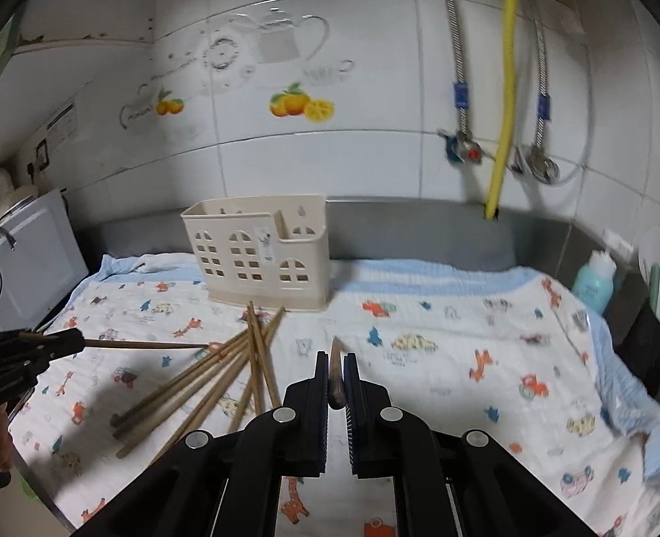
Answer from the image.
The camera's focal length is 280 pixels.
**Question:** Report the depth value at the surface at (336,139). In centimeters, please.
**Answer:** Relative to the camera, the surface at (336,139) sits at a depth of 40.2 cm.

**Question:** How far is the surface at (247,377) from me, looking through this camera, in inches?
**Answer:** From where the picture was taken, the surface at (247,377) is about 11.1 in away.

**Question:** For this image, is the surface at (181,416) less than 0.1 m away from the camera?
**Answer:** No.

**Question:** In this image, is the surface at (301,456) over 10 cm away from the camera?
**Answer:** No.

